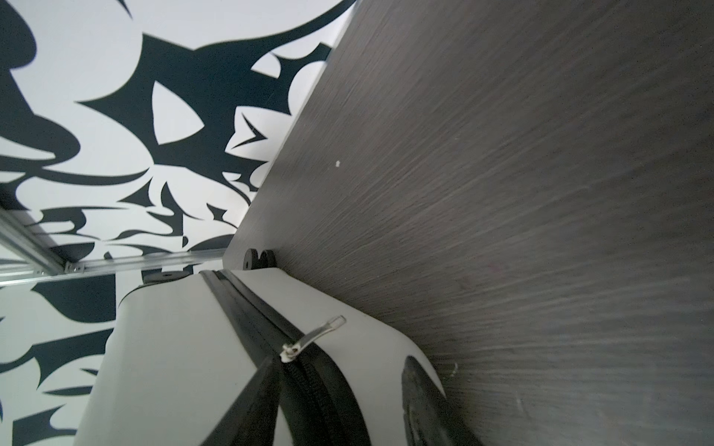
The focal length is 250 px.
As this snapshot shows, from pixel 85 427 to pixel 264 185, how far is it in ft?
1.299

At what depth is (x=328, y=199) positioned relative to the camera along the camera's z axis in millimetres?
307

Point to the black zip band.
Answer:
(247, 304)

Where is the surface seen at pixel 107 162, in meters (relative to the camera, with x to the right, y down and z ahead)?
(-0.378, -0.094, 0.403)

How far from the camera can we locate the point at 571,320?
126mm

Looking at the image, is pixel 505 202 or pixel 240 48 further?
pixel 240 48

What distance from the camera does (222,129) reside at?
15.71 inches

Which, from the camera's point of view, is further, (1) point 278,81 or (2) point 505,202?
(1) point 278,81

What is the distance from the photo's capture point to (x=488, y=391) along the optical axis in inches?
6.32

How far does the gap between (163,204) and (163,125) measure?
243 millimetres

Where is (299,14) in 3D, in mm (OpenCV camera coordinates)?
(-47, -215, 274)

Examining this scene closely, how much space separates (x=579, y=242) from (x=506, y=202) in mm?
38

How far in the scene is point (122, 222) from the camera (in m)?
0.566

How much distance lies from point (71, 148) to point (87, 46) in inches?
7.14

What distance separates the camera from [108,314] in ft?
2.309

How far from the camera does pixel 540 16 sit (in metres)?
0.133

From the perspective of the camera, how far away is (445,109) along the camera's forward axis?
179mm

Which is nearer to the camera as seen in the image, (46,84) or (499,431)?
(499,431)
